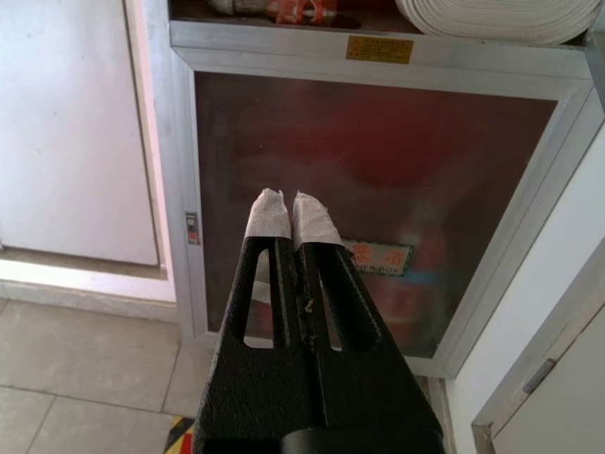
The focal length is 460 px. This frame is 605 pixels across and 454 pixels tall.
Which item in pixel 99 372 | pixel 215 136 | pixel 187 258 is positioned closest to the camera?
pixel 215 136

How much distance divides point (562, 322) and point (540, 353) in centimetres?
8.9

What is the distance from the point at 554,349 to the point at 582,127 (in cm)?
38.1

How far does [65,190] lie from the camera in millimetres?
1150

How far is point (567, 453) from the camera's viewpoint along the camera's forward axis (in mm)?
799

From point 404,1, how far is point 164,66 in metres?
0.36

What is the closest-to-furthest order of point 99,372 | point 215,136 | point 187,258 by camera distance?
point 215,136, point 187,258, point 99,372

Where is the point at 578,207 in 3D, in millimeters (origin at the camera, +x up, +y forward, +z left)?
(31, 770, -429)

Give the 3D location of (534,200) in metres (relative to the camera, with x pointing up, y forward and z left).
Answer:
(0.044, 0.825, -0.389)

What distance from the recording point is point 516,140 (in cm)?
75.7

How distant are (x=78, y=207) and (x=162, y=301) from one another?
0.37 meters

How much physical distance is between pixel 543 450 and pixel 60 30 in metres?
1.22

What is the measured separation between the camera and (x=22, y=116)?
101.0 cm

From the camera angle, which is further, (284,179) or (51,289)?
(51,289)

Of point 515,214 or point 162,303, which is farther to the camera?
point 162,303

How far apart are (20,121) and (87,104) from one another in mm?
191

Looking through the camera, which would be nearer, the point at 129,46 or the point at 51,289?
the point at 129,46

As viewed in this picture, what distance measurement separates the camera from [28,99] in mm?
979

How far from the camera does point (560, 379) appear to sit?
2.753 feet

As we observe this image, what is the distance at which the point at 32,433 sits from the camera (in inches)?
43.65

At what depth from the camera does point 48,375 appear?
1223mm

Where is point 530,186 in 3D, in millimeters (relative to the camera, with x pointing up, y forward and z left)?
(67, 806, -374)

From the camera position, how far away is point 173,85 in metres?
0.71
